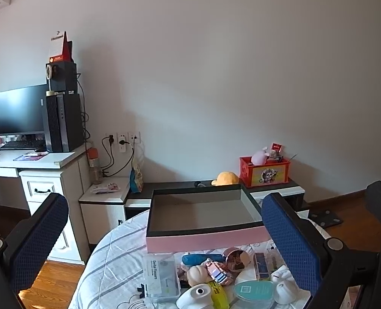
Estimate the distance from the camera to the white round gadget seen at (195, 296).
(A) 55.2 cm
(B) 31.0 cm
(B)

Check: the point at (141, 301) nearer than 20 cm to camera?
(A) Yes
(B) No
(B)

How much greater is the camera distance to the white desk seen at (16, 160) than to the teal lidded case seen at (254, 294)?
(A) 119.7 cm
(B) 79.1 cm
(B)

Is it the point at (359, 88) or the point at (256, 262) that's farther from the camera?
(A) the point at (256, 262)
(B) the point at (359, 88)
(B)

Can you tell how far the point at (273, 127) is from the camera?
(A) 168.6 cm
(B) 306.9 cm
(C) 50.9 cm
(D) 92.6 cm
(A)

